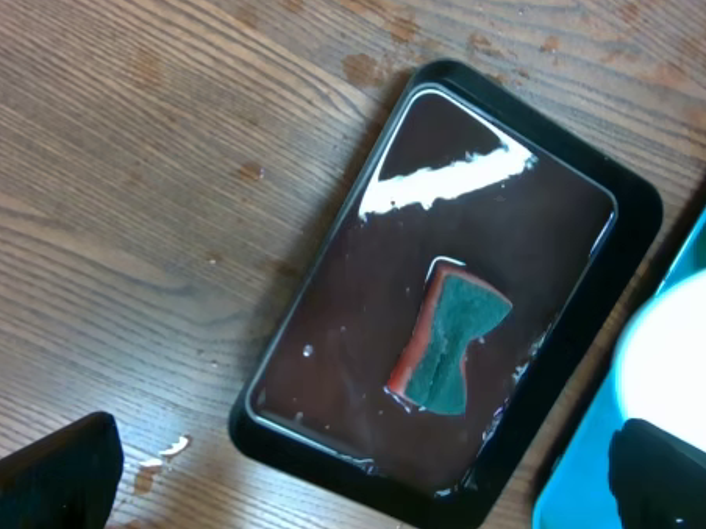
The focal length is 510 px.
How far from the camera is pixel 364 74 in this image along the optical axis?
323mm

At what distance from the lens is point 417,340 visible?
0.343 metres

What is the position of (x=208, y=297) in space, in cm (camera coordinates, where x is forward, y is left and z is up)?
(33.6, 9.4, -2.1)

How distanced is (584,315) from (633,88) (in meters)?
0.161

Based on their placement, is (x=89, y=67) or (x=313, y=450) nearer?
(x=89, y=67)

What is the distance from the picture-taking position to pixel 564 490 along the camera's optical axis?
1.267 ft

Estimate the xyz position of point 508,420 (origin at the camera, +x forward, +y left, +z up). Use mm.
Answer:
(365, -113, -113)

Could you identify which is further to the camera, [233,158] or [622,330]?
[622,330]

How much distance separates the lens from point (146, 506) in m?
0.354

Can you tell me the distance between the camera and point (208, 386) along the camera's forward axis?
0.345 metres

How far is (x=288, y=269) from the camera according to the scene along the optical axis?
1.110 feet

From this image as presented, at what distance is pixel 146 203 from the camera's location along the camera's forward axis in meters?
0.322

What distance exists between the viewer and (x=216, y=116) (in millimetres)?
318

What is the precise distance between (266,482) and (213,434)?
5.2 centimetres

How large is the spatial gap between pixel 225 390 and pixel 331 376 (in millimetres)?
72

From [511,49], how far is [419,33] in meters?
0.063

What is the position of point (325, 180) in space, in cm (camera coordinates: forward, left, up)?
(33.1, 1.8, 5.5)

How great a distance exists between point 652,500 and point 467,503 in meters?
0.310

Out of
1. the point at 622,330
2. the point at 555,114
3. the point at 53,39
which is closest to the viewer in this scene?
the point at 53,39

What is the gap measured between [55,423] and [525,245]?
0.338 metres

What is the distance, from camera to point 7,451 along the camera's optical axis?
13.31 inches

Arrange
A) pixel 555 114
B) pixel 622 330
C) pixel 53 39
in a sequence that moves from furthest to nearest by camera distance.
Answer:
1. pixel 622 330
2. pixel 555 114
3. pixel 53 39
